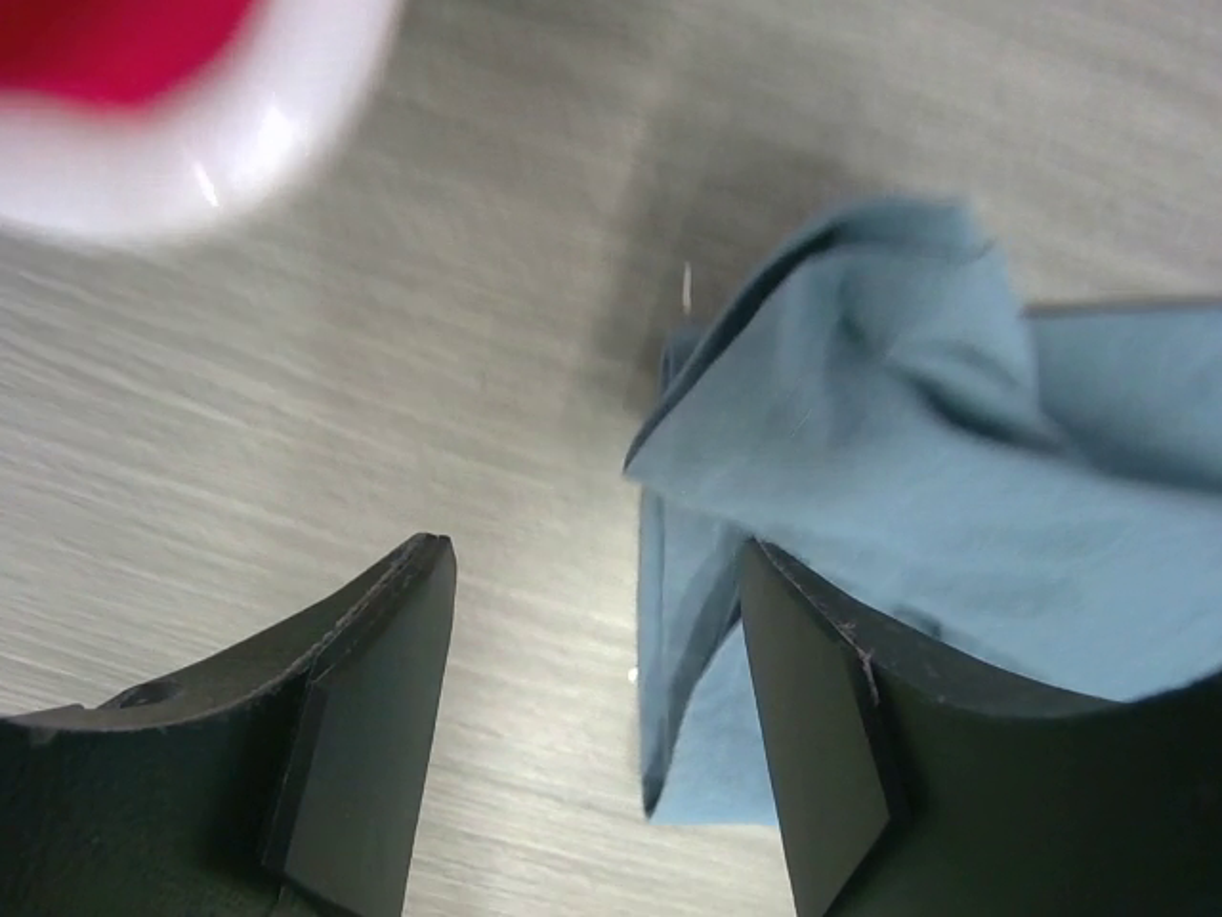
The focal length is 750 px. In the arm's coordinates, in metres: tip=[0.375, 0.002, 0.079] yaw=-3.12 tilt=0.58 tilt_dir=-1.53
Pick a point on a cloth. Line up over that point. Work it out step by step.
Cloth: pixel (995, 472)
Where the gripper would land: (601, 460)
Offset right in the picture ≈ 0.105 m
Offset up in the picture ≈ 0.001 m
Picture right, in the arm's axes = (cos(yaw), sin(yaw)) = (cos(-3.12), sin(-3.12)) = (-1.000, -0.022)
Picture up, in the arm's axes = (-sin(yaw), cos(yaw)) = (0.022, -1.000)
Move = offset right · picture right + offset up · picture up = 0.105 · (-1.000, -0.022) + 0.001 · (0.022, -1.000) = (-0.105, -0.003) m
Goal = tip + move = (0.375, 0.002) + (-0.105, -0.003) = (0.270, -0.001) m
Length of the move = √((-0.105)² + (-0.003)²) = 0.105 m
Lined up to begin with (within 0.02 m)? 0.105 ≥ 0.02, so no
